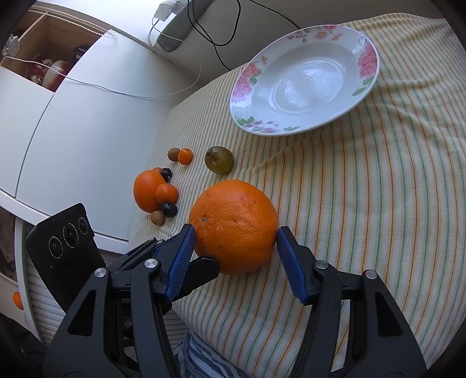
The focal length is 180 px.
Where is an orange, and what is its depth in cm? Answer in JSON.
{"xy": [233, 219], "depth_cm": 11.0}
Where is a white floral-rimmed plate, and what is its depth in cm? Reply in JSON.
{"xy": [316, 72], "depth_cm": 15.6}
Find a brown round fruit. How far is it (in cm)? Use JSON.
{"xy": [174, 151], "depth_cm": 32.4}
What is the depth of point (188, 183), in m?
0.268
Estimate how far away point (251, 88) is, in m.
0.203
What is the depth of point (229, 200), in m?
0.117
